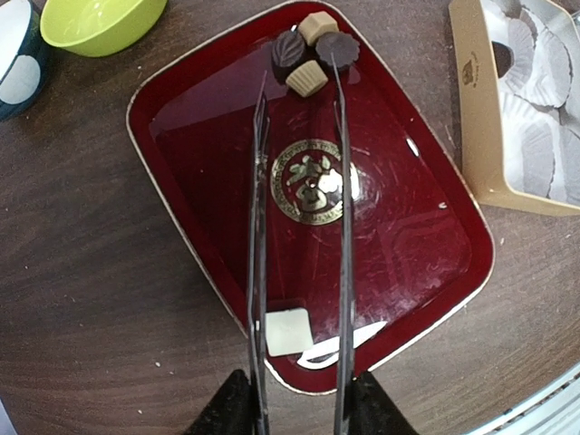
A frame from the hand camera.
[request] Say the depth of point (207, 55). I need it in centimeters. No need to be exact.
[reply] It's about 18 cm away.
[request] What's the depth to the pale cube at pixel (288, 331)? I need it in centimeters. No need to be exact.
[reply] It's about 17 cm away.
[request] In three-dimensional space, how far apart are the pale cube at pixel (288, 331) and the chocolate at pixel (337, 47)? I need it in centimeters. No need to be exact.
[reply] Approximately 18 cm.
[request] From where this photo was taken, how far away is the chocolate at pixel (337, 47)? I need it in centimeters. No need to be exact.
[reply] 18 cm, roughly.
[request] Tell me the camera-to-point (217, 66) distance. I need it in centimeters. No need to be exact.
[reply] I'd say 19 cm.
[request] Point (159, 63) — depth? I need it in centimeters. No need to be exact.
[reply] Looks like 20 cm.
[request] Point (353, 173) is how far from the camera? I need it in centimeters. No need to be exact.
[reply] Around 19 cm.
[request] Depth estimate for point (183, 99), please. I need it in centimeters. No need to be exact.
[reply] Depth: 19 cm.
